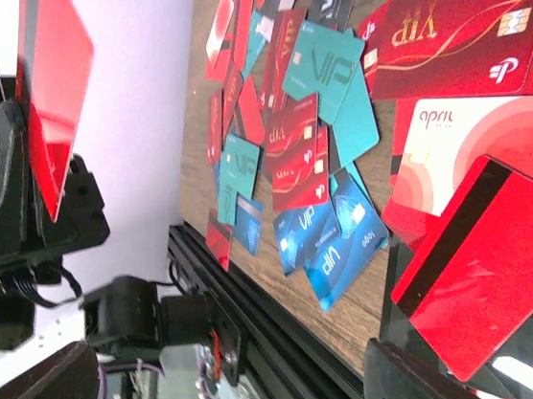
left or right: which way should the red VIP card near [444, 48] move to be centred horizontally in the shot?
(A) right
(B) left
(B)
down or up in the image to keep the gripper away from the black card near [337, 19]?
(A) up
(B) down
(B)
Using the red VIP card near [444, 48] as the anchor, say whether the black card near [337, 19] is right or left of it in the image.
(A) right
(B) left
(B)
